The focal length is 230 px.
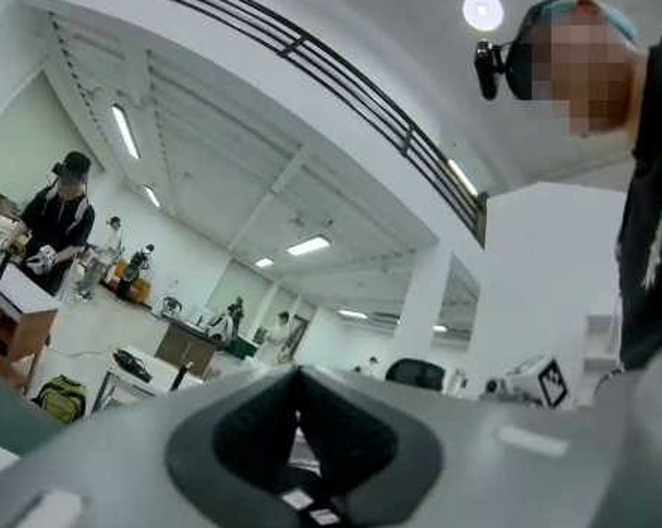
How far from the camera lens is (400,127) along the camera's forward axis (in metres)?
2.295

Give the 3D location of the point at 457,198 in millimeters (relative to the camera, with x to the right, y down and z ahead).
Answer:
(1673, -837, 2768)

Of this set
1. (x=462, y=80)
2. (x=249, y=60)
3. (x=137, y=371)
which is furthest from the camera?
(x=462, y=80)

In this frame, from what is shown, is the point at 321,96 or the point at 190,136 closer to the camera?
the point at 321,96

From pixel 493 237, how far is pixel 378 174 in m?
2.014

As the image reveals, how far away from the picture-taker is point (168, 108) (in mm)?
1869

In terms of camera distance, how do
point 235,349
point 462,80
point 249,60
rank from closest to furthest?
point 249,60, point 462,80, point 235,349

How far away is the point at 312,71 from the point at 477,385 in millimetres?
3490

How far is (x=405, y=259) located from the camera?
10.565 feet

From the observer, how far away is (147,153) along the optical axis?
2.924m

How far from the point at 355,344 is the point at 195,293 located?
4.606 m

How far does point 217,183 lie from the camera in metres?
3.121

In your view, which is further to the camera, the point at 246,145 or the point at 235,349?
the point at 235,349

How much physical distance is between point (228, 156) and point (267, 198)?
2.420ft

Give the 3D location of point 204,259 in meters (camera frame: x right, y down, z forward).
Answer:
(-3.213, -0.093, 5.183)

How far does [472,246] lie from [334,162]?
6.109ft

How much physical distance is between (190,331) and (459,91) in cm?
553.5

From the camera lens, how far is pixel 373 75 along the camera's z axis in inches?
96.55

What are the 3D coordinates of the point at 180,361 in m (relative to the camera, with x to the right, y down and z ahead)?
(-2.115, 1.452, 2.680)

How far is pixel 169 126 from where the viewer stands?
2.161 meters

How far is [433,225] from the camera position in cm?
206.6

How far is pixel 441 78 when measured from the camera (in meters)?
2.766

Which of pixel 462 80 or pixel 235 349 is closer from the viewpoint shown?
pixel 462 80
